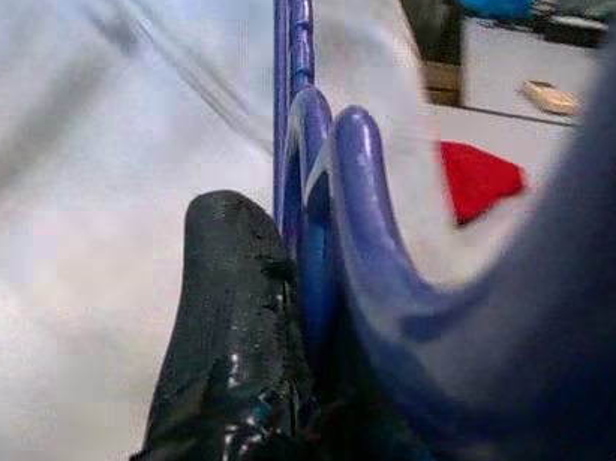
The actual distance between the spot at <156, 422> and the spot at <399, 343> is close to 2.7 centimetres.
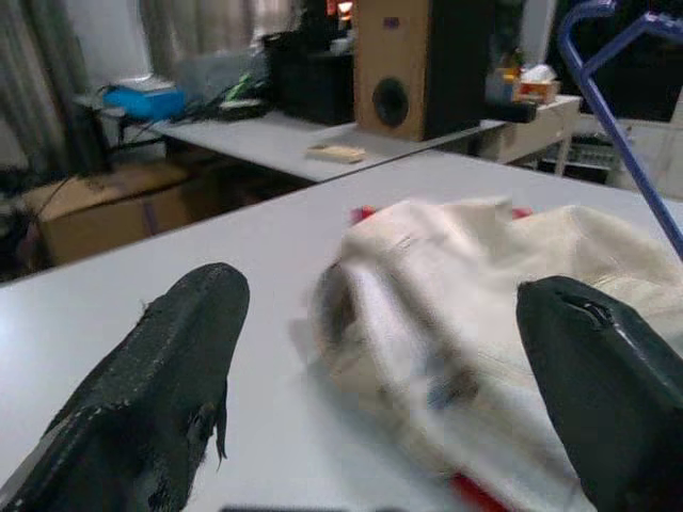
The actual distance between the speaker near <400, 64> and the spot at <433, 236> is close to 73.0 centimetres.
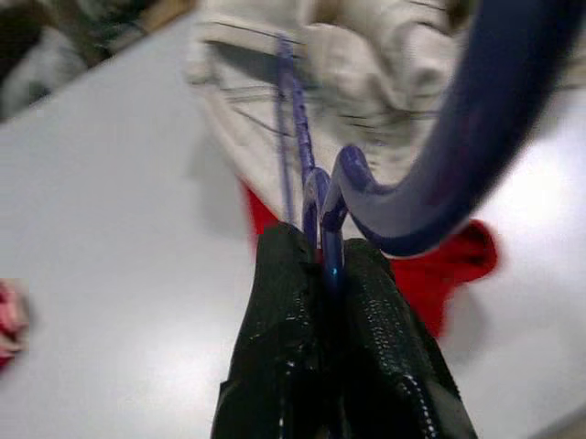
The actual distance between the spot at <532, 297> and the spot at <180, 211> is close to 24.8 centimetres.
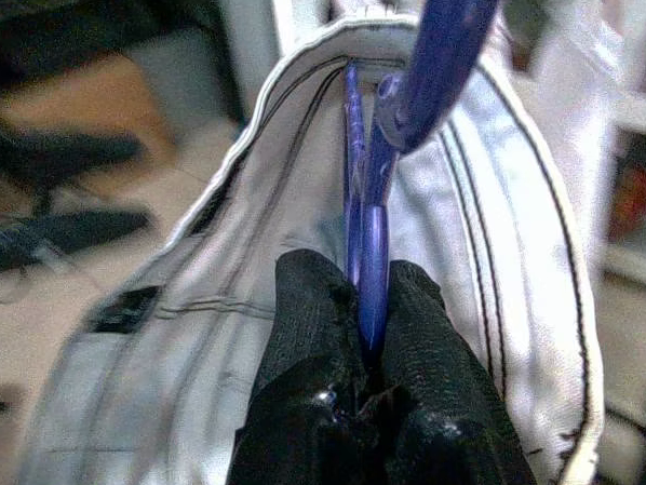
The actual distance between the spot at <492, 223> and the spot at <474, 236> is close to 0.6 centimetres.
